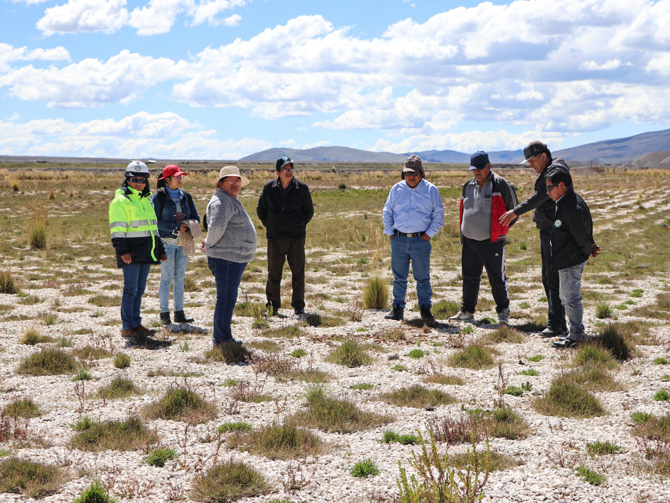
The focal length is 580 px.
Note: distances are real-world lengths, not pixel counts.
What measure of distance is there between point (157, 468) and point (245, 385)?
1.80m

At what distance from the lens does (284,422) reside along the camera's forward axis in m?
5.05

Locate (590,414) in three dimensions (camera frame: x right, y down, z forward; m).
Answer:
(2.33, 1.49, 5.26)

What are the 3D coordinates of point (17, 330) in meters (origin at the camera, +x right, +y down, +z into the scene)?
(-4.61, 1.14, 8.54)

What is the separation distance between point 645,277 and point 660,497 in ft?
34.0

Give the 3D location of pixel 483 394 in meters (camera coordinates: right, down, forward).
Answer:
(1.51, 1.45, 5.86)

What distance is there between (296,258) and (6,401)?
4734mm

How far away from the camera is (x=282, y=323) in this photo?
29.4ft

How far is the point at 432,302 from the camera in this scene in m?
10.2

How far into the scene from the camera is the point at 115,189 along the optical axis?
42602mm

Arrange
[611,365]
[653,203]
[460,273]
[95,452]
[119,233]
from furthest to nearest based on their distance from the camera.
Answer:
[653,203]
[460,273]
[119,233]
[611,365]
[95,452]

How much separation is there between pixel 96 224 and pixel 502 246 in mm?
18457

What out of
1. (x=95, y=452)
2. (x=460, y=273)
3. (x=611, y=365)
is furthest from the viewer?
(x=460, y=273)

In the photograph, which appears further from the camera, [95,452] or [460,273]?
[460,273]

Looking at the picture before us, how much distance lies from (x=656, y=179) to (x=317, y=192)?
36.6m

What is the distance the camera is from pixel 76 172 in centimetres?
7428

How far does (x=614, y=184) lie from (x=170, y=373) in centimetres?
5003

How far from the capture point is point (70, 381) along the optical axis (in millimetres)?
6310

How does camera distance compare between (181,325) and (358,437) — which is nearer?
(358,437)

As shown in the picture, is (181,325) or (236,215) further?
(181,325)

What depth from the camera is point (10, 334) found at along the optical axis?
8.30 m

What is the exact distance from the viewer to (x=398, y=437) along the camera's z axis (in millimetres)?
4852

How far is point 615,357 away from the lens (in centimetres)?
686
